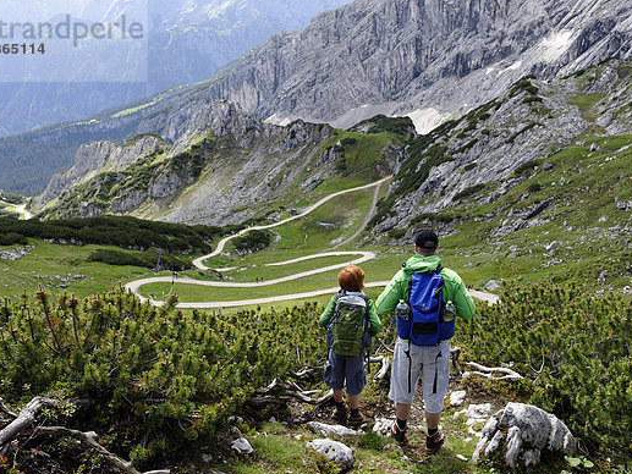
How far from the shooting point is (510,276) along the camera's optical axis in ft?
122

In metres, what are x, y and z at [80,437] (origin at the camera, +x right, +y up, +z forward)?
(-3.25, -2.78, 5.05)

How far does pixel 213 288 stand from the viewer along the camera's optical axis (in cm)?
5263

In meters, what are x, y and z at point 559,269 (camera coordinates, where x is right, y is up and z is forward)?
(23.17, -3.10, 32.85)

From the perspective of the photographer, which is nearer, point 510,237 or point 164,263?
point 510,237

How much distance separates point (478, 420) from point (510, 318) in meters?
4.17

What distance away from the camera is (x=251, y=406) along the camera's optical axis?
8731 mm

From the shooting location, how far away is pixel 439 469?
22.8ft

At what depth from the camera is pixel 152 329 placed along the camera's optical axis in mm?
7277

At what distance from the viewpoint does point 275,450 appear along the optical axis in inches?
278

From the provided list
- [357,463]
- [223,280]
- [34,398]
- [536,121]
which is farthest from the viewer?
[536,121]

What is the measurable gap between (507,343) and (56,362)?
1123 cm

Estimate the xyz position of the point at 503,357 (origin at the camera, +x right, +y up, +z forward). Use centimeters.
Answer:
(576, -371, 1071)

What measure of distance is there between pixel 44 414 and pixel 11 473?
1.02m

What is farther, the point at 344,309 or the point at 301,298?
the point at 301,298

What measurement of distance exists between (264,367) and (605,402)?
715 cm

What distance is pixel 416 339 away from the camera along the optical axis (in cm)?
718

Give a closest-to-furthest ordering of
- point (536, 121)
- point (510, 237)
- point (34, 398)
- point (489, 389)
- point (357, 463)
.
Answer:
point (34, 398) < point (357, 463) < point (489, 389) < point (510, 237) < point (536, 121)

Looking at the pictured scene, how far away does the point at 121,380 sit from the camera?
5.96 meters

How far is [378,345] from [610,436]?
814cm

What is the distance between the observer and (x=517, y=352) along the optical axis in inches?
391

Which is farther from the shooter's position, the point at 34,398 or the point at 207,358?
the point at 207,358

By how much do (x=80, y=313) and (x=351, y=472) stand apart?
18.9 feet
